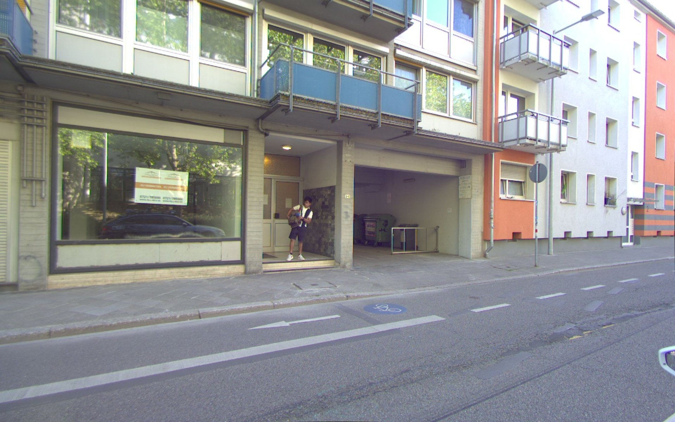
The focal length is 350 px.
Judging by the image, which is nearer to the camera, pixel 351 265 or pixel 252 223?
pixel 252 223

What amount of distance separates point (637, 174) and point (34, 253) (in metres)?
25.1

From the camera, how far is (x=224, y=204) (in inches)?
371

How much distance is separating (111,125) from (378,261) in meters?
7.27

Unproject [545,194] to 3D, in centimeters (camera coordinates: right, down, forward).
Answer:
(839, -74, 1417)

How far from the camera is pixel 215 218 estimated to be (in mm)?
10925

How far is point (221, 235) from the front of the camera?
9832 mm

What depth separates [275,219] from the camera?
11.1 meters

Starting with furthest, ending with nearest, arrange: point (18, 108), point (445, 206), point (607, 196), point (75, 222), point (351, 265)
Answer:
point (607, 196), point (445, 206), point (75, 222), point (351, 265), point (18, 108)

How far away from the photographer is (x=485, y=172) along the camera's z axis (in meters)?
12.3

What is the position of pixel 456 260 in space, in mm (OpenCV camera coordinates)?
(3766, 1446, 11159)

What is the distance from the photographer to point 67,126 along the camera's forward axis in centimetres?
664

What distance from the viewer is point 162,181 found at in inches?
291

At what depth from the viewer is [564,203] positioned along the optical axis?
14.9 m

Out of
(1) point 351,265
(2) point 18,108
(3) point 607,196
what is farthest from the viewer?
(3) point 607,196

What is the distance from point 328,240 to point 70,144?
20.4ft

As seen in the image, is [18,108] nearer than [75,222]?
Yes

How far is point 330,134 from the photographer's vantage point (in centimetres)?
929

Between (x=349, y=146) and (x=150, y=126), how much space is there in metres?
4.82

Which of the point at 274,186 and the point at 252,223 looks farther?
the point at 274,186

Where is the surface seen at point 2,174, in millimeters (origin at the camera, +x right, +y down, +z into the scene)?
(-5925, -655, 6083)

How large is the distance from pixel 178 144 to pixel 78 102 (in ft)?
6.47

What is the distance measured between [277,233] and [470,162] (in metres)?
7.07
